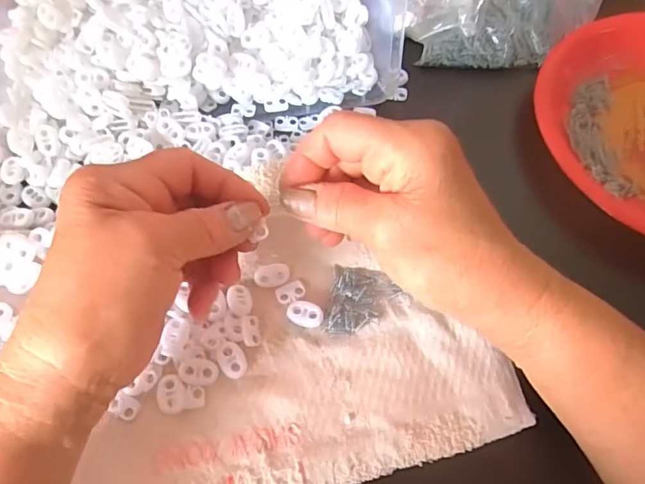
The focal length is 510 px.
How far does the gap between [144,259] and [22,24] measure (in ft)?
0.90

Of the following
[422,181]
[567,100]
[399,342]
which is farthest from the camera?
[567,100]

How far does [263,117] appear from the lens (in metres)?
0.39

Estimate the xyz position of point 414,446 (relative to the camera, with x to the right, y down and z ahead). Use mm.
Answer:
(50, 111, 275)

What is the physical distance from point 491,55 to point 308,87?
0.513 feet

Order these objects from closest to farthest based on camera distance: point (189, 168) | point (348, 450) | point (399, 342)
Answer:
1. point (189, 168)
2. point (348, 450)
3. point (399, 342)

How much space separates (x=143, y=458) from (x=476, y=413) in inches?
7.23

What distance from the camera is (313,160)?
0.25 m

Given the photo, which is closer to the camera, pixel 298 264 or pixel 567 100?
pixel 298 264

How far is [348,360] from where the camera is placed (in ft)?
0.99

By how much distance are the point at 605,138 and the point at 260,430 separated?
0.33m

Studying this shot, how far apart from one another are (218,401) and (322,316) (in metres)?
0.08

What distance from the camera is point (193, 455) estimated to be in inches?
10.78

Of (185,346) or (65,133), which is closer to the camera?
(185,346)

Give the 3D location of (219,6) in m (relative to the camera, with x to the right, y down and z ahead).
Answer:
(-0.077, -0.176, 0.378)

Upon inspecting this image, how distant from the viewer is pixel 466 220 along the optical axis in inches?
8.30

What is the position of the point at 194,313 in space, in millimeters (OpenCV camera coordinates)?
(-65, 36, 257)

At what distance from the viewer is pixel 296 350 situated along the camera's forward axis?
0.992 feet

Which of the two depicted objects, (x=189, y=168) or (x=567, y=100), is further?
(x=567, y=100)

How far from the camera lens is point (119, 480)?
26.6 cm

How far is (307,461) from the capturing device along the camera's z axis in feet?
0.88

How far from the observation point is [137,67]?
36.5cm

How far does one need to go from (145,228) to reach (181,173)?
0.142ft
